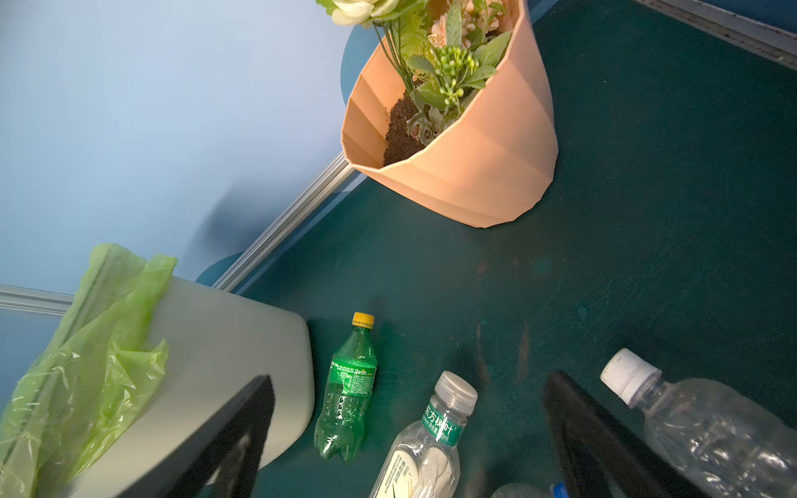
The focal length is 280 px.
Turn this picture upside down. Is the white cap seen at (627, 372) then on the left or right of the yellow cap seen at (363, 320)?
left
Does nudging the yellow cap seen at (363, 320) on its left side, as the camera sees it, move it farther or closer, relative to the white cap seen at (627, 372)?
closer
